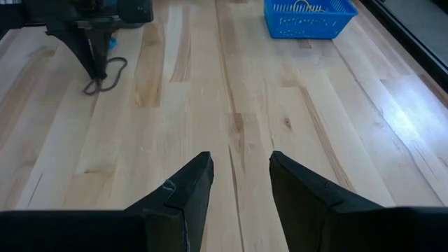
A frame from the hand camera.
You're trying to reach the blue basket at <296, 22>. Move left or right? right
Report the distance the blue basket at <296, 22> lies ahead of the fingertips along the gripper's heading. approximately 335 millimeters
